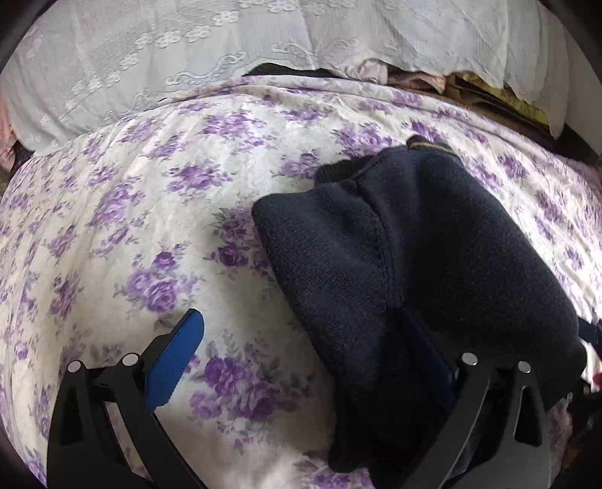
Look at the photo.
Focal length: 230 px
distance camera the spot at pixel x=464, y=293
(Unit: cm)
9.8

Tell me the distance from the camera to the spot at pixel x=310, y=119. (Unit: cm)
25.4

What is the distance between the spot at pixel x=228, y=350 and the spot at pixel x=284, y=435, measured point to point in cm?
5.4

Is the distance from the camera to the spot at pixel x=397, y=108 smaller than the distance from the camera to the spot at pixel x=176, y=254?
No.

